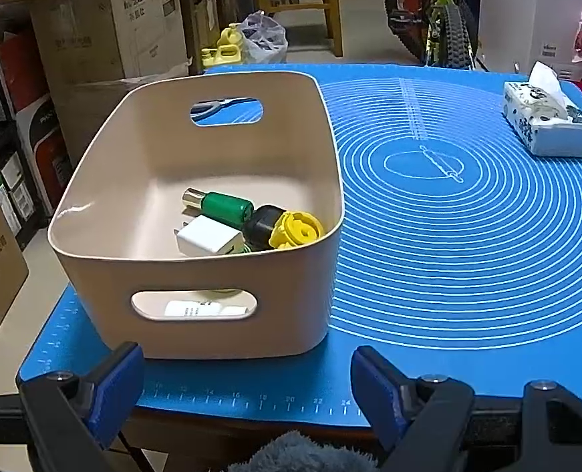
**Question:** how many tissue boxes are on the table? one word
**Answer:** One

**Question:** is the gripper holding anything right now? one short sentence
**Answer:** No, the gripper is open and empty.

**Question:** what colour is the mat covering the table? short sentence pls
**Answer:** The mat is blue with white lines.

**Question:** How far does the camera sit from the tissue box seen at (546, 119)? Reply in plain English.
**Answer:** Seen from the camera, the tissue box seen at (546, 119) lies at a depth of 56.8 centimeters.

